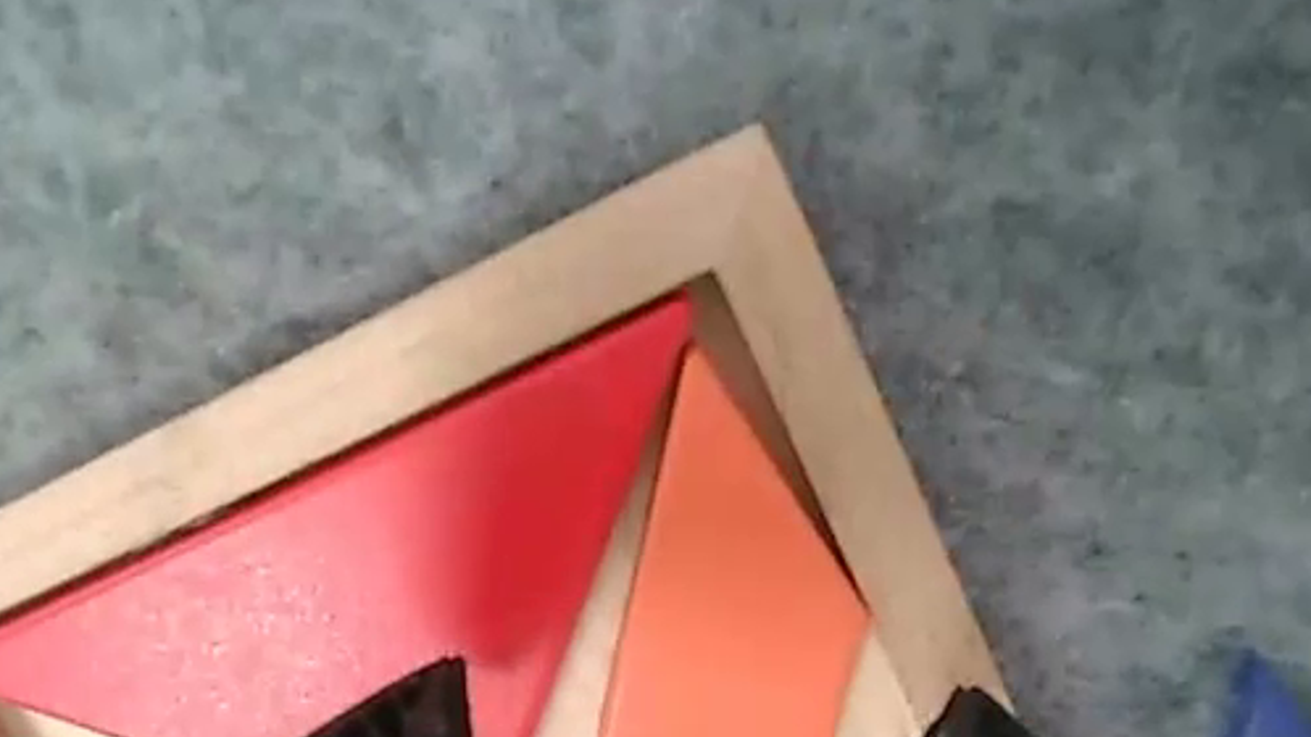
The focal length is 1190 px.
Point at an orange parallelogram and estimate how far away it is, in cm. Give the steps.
Position in the image: (735, 646)
Edge pixels: (619, 635), (847, 687)
Span in pixels = sqrt((847 - 619)**2 + (687 - 635)**2) = 234 px
Real span ~ 2.7 cm
Depth = focal length * real span / span in pixels = 1190 * 2.7 / 234 = 13.7 cm
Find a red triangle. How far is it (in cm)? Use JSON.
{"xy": [383, 556], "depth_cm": 13.4}
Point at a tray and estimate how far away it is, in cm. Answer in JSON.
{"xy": [304, 419], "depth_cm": 13.0}
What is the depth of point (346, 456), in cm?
13.3
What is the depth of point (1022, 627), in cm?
13.7
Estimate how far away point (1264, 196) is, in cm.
11.9
